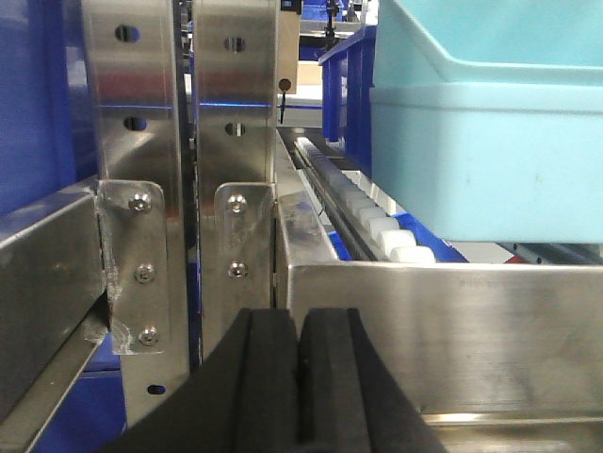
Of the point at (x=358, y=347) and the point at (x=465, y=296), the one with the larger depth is the point at (x=465, y=296).
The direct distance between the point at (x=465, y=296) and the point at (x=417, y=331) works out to 2.6 centimetres.
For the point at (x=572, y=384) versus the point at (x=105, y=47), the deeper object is the point at (x=105, y=47).
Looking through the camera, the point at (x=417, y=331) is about 20.4 centimetres away.
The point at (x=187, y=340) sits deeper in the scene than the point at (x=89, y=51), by 7.3 centimetres.
